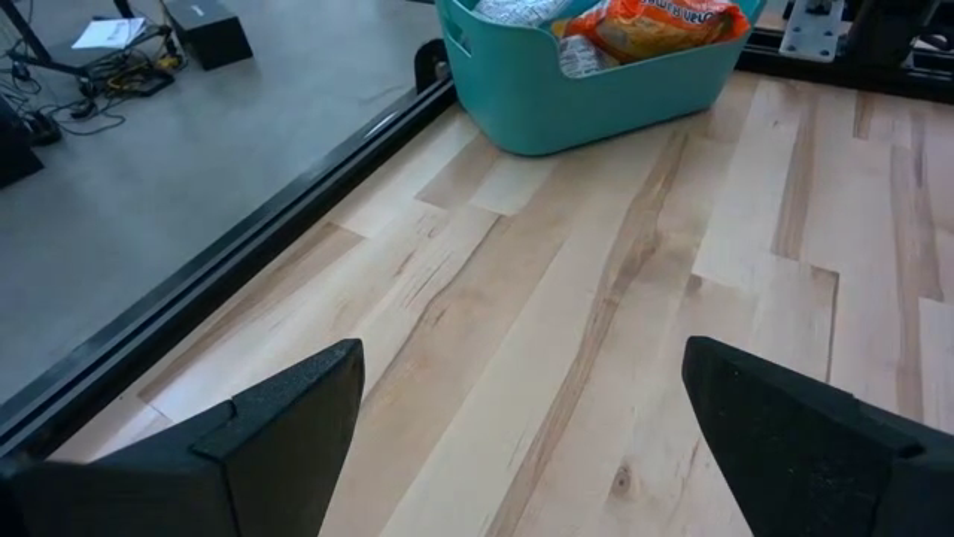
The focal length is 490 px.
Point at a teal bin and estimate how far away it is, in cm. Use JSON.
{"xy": [541, 111], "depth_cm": 38.2}
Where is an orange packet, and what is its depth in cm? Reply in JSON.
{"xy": [641, 29], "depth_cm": 37.9}
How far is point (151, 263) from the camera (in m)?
1.640
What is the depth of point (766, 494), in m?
0.081
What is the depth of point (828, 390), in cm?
7.8
